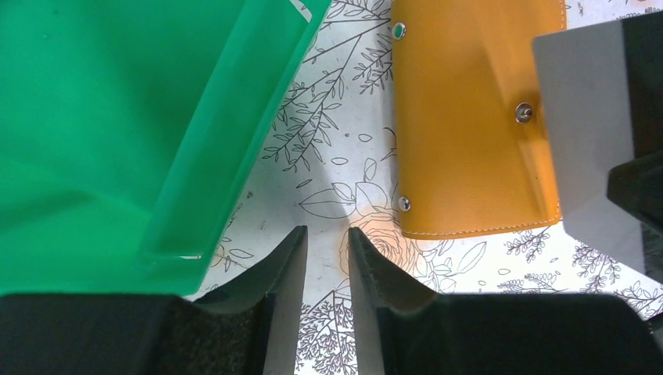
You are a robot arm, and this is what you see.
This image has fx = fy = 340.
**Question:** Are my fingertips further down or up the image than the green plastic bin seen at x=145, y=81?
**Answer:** down

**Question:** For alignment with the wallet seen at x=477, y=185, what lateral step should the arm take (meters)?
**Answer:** right 0.064 m

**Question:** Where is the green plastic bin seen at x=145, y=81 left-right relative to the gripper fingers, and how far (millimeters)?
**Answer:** left 73 mm

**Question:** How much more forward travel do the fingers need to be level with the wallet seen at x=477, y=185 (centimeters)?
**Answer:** 1.3 cm

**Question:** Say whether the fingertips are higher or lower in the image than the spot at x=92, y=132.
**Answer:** lower

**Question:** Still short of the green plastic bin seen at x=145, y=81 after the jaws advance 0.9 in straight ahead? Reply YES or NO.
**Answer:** YES

